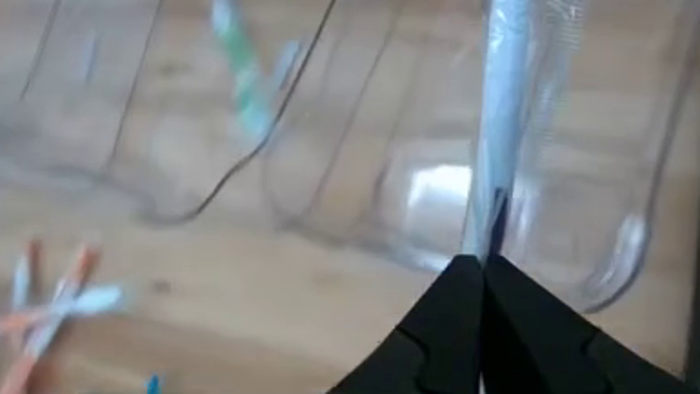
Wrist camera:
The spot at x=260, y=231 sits three hundred ninety-three millimetres from the camera.
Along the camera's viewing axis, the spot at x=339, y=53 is four hundred millimetres out.
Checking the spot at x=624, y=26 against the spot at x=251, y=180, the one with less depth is the spot at x=624, y=26.
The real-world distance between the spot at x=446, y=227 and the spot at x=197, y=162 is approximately one hundred eighty-four millimetres.
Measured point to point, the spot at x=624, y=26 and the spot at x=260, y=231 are two hundred fifty-eight millimetres apart.
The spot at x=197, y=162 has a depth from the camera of four hundred twenty-four millimetres.
